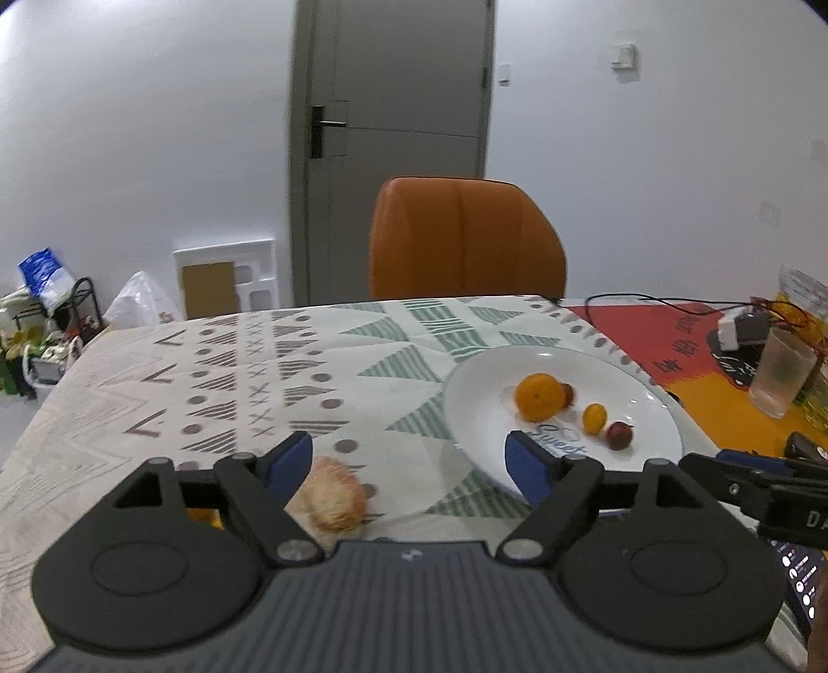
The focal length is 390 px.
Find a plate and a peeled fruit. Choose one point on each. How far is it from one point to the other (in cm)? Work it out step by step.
Plate: pixel (481, 412), depth ≈ 32.2 cm
Peeled fruit: pixel (538, 396), depth ≈ 31.4 cm
Gap across the image ≈ 5.1 cm
Depth gap = 32.2 - 31.4 = 0.8 cm
Distance = sqrt(gap across the image^2 + depth gap^2) = sqrt(5.1^2 + 0.8^2) = 5.2 cm
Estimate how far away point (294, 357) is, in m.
0.400
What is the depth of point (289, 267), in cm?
164.4
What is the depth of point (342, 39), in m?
1.221
